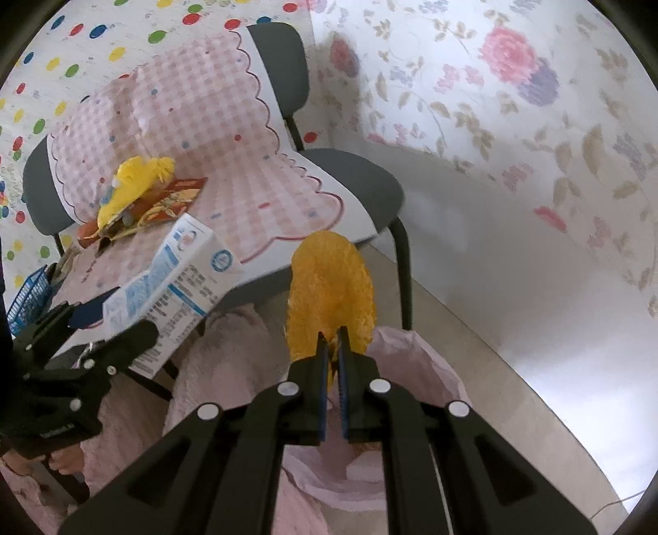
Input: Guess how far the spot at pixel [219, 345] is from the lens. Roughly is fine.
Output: 14 in
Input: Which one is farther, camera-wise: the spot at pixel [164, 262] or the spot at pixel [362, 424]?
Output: the spot at pixel [164, 262]
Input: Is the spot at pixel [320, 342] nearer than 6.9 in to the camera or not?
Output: yes
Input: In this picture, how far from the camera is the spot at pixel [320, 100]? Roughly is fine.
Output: 28 in
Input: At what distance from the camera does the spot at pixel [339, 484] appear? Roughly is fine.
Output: 11 in
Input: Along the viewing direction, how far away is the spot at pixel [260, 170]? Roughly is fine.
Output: 18 in
